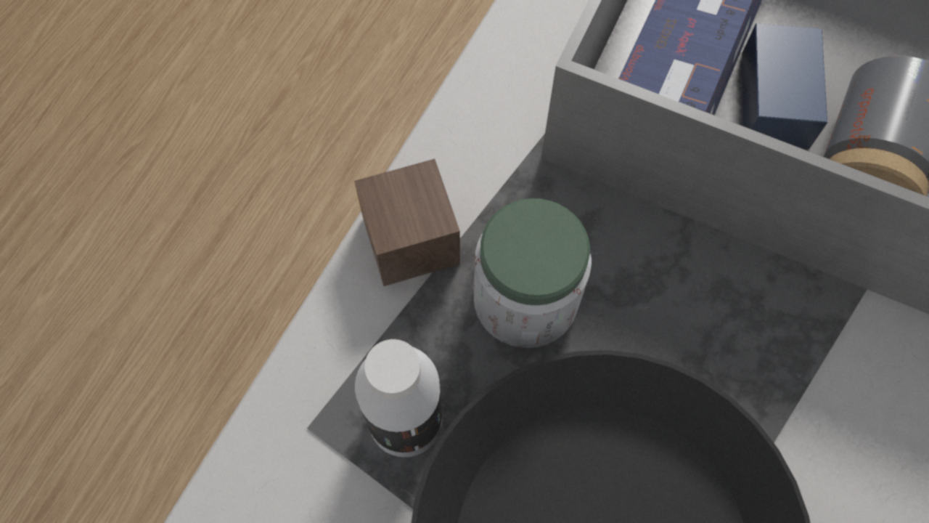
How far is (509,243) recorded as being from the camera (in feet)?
1.87

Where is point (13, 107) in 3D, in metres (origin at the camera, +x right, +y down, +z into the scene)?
(-0.808, -0.276, 1.672)

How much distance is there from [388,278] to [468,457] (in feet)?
0.45

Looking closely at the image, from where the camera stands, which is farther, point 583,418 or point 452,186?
point 452,186

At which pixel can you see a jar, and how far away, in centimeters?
[886, 123], 62.7 centimeters

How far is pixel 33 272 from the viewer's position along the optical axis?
155.0 cm

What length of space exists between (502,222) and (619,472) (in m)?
0.18

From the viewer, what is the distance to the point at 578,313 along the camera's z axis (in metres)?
0.65

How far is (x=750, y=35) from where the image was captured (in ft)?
2.34

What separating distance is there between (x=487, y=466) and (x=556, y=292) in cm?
13.2

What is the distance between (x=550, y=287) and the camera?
22.03 inches

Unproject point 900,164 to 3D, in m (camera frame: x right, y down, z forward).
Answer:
(0.288, -0.064, 0.616)

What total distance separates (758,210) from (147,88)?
1.34m

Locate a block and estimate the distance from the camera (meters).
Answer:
(784,83), 0.678 meters

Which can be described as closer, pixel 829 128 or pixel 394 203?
pixel 394 203

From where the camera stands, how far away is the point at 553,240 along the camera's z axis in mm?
571

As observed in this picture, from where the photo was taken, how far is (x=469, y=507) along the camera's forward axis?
0.60 metres

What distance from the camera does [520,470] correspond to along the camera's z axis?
60.8 centimetres

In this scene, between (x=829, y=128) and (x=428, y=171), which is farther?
(x=829, y=128)
